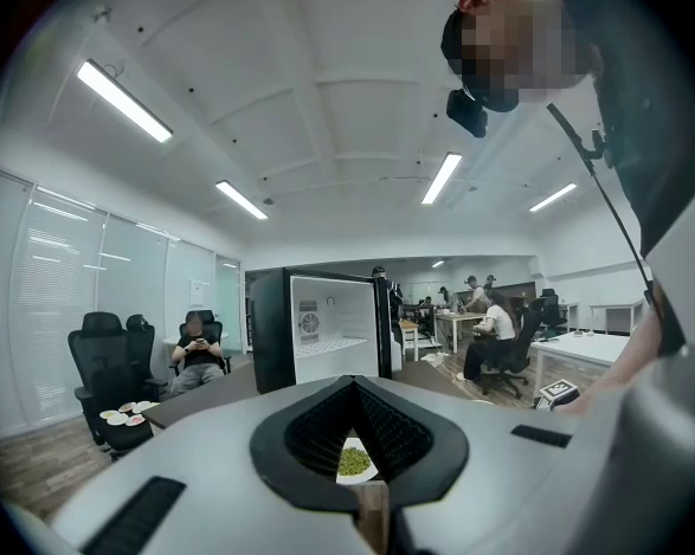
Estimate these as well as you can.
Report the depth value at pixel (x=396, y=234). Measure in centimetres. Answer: 402.8 centimetres
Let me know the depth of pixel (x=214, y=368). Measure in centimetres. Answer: 144.9 centimetres
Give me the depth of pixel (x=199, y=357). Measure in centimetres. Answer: 145.6 centimetres
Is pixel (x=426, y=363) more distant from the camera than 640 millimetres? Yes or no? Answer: yes
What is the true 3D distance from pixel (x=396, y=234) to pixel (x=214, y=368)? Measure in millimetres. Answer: 4043 millimetres
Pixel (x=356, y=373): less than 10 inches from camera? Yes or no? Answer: no
